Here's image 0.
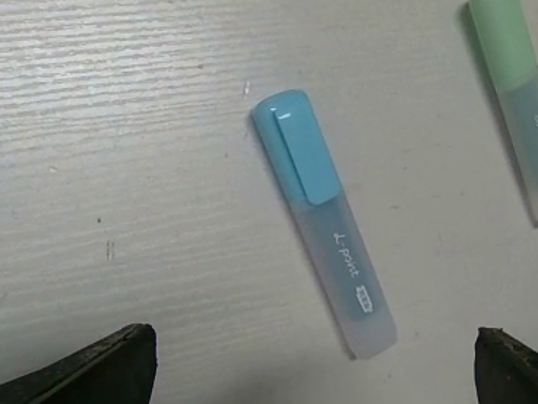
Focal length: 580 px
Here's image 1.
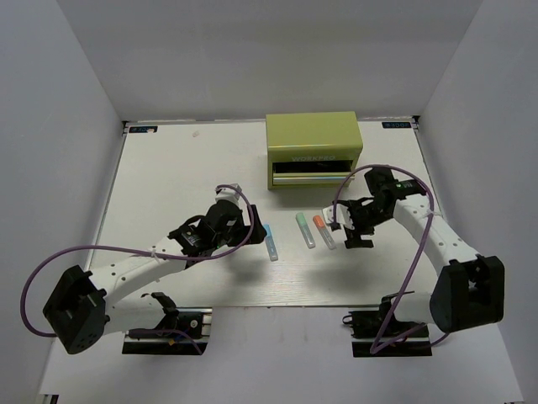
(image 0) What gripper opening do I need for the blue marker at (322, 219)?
roughly 23mm
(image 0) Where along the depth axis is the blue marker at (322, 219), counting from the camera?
roughly 235mm
